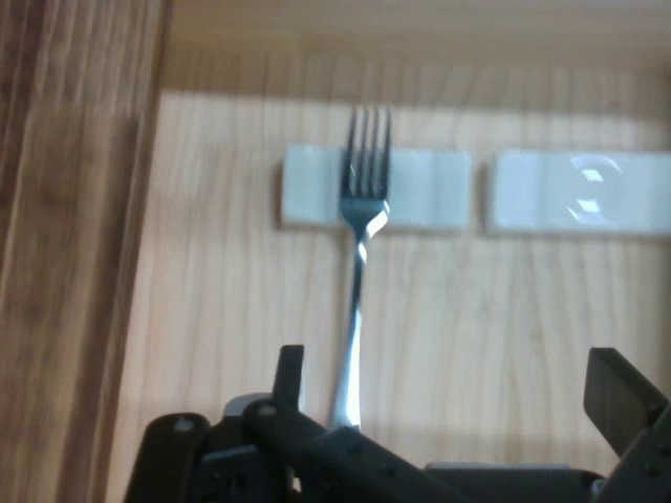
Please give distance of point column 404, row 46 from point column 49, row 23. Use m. 0.203m
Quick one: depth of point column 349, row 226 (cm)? Looks like 35.6cm.
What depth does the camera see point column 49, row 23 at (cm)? The depth is 26.6cm.
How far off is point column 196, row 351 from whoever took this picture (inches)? Its depth is about 14.4in.
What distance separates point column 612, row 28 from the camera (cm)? The camera is 37.2cm from point column 612, row 28.
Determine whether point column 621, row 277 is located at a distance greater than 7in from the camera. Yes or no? Yes.
